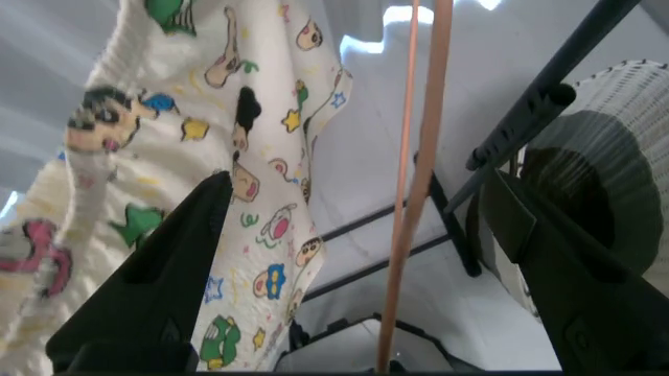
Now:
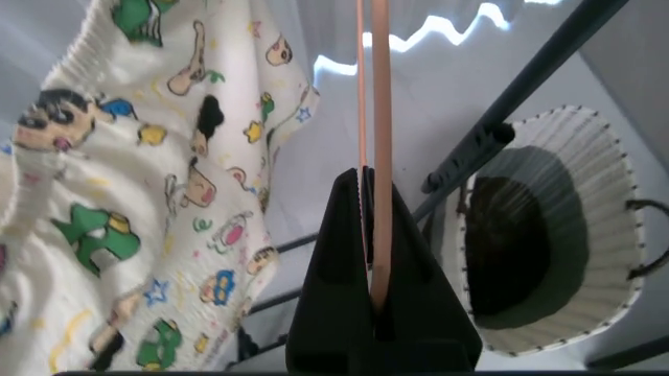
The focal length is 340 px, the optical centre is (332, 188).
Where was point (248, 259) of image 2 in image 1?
[296, 251]
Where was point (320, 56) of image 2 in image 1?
[345, 36]
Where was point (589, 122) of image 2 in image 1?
[656, 76]
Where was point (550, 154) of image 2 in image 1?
[608, 117]
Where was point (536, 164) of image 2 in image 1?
[592, 130]
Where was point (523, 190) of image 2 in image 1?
[577, 159]
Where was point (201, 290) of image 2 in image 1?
[254, 285]
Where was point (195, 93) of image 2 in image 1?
[232, 84]
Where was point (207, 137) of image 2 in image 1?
[246, 130]
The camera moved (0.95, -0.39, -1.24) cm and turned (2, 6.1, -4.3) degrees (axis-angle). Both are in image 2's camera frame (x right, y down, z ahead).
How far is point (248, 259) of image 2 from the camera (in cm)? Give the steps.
In image 1: (296, 251)
Lens distortion: small
With the camera's turn undone = (296, 251) rotated by (-2, -6.1, 4.3) degrees = (253, 260)
Parallax in x = 253 − 248 = 5 px, too small to triangulate
Estimated depth ≈ 43.8 cm
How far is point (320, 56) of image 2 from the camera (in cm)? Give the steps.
In image 1: (345, 36)
Lens distortion: small
With the camera's turn undone = (345, 36) rotated by (-2, -6.1, 4.3) degrees = (320, 50)
Parallax in y = 50 − 56 = -6 px, too small to triangulate
Estimated depth ≈ 120.9 cm
